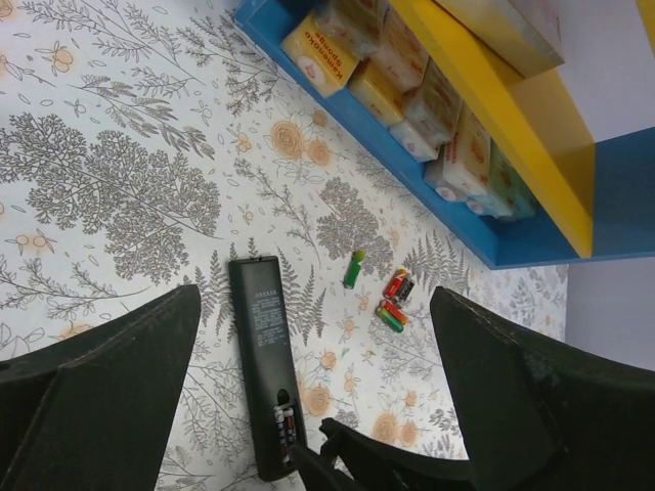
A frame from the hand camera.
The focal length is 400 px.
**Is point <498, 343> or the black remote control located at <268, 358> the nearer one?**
point <498, 343>

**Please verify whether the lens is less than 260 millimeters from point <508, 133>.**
no

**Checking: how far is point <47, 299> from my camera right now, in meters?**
0.251 meters

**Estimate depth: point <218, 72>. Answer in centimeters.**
35.3 centimeters

